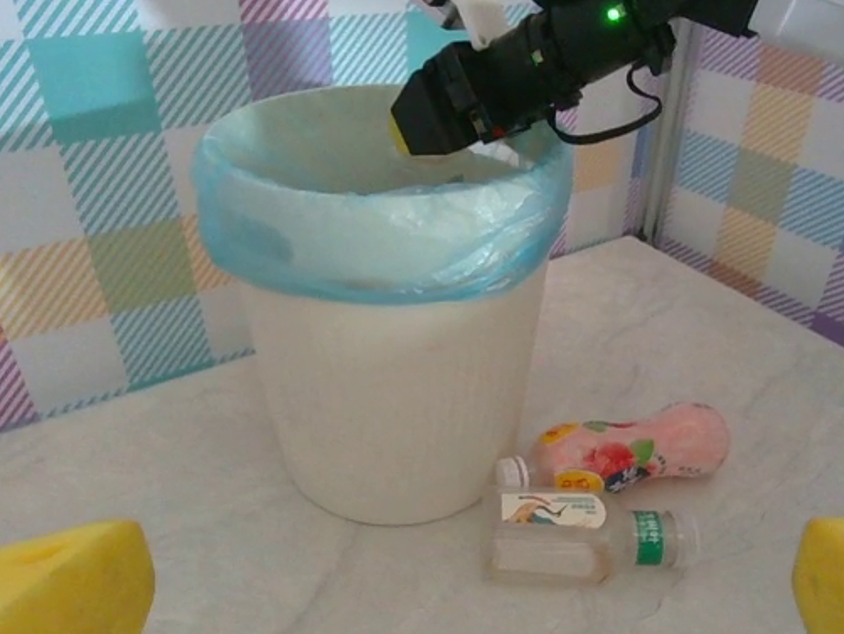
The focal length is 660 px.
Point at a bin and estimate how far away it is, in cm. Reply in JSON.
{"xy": [388, 268], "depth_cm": 38.5}
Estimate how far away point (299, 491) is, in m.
0.57
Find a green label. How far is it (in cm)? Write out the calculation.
Position in the image: (647, 521)
Endpoints: (648, 511), (650, 563)
Size in the image = √((650 − 648)² + (563 − 511)²) = 52 px
Physical size ≈ 3.7 cm
Depth = focal length × physical size / size in the image = 660 × 3.7 / 52 = 47.0 cm
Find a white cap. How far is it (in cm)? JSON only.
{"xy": [512, 471], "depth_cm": 53.5}
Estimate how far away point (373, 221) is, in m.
0.37
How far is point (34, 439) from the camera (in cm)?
62.0
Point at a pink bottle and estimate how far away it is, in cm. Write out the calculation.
Position in the image: (684, 440)
Endpoints: (495, 475), (729, 433)
Size in the image = √((729 − 495)² + (475 − 433)²) = 238 px
Physical size ≈ 20.8 cm
Depth = focal length × physical size / size in the image = 660 × 20.8 / 238 = 57.7 cm
